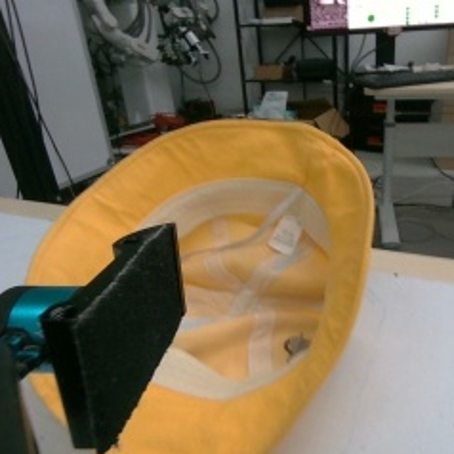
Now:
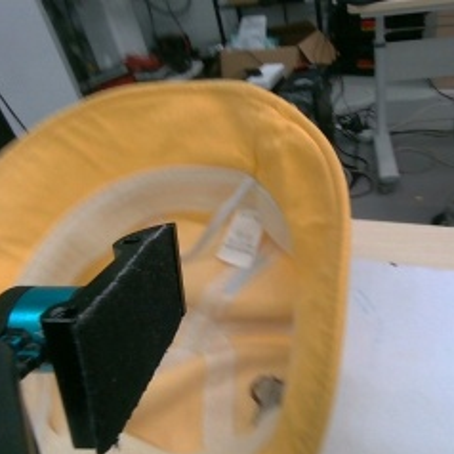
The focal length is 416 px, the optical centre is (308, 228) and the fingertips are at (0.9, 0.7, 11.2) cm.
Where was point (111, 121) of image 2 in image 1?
[204, 142]
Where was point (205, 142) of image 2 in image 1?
[269, 162]
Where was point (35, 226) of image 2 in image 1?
[145, 209]
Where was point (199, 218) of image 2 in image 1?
[252, 219]
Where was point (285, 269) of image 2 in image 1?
[317, 259]
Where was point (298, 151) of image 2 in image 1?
[339, 168]
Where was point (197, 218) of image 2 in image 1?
[250, 220]
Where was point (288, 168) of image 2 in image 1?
[331, 179]
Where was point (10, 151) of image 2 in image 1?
[133, 155]
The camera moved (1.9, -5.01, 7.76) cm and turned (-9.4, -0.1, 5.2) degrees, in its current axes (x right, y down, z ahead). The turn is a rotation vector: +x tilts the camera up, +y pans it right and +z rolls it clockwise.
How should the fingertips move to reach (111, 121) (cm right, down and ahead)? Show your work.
Same point in image 1: (204, 142)
Lens distortion: small
With the camera's turn undone = (204, 142) rotated by (9.4, 0.1, -5.2) degrees = (189, 78)
Disparity in x = 189 - 111 = 78 px
Pixels from centre = 189 - 308 = -119 px
Depth = (focal length * move right - pixels from centre * move ahead) / disparity = (416 * 1.9 - (-119) * 7.76) / 78 = (790.4 - (-923.44)) / 78 = 1713.84 / 78 = 22.0 cm
Right of the camera = (x - centre x) * depth / focal length = (111 - 308) * 22.0 / 416 = -10.4 cm
Down from the camera = (y - centre y) * depth / focal length = (121 - 228) * 22.0 / 416 = -5.7 cm
From the fingertips = (right, down, depth) - fingertips = (-10.4, -5.7, 22.0) - (0.9, 0.7, 11.2) = (-11.3, -6.4, 10.8) cm
If I closed now, would that point be between the fingertips? no
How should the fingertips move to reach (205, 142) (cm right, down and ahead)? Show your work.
Same point in image 1: (269, 162)
Lens distortion: small
With the camera's turn undone = (269, 162) rotated by (9.4, 0.1, -5.2) degrees = (259, 94)
Disparity in x = 259 - 205 = 54 px
Pixels from centre = 259 - 308 = -49 px
Depth = (focal length * move right - pixels from centre * move ahead) / disparity = (416 * 1.9 - (-49) * 7.76) / 54 = (790.4 - (-380.24)) / 54 = 1170.64 / 54 = 21.7 cm
Right of the camera = (x - centre x) * depth / focal length = (205 - 308) * 21.7 / 416 = -5.4 cm
Down from the camera = (y - centre y) * depth / focal length = (142 - 228) * 21.7 / 416 = -4.5 cm
From the fingertips = (right, down, depth) - fingertips = (-5.4, -4.5, 21.7) - (0.9, 0.7, 11.2) = (-6.3, -5.2, 10.5) cm
If I closed now, would that point be between the fingertips? no
